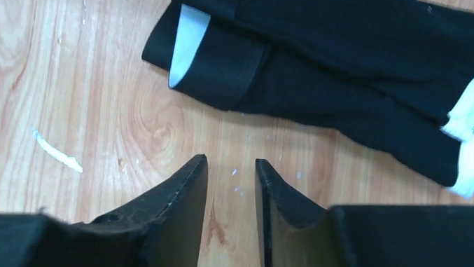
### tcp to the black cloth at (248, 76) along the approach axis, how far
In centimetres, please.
about 3.0 cm

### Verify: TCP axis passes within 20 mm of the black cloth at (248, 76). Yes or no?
no

